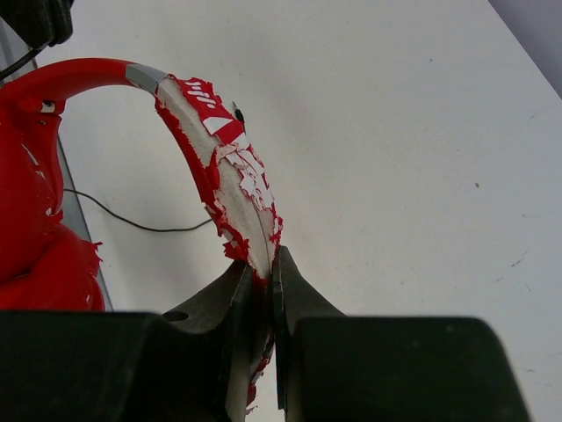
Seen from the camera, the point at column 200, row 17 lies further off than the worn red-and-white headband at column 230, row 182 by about thirty-nine centimetres.
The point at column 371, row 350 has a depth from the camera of three centimetres.
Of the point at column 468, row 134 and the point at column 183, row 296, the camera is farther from the point at column 468, row 134.
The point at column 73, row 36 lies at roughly forty-seven centimetres from the camera.
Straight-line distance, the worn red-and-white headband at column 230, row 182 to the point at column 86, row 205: thirty-six centimetres.
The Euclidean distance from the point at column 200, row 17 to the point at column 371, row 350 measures fifty-seven centimetres.
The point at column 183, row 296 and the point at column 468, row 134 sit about forty-five centimetres from each other.
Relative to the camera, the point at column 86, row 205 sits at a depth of forty centimetres.
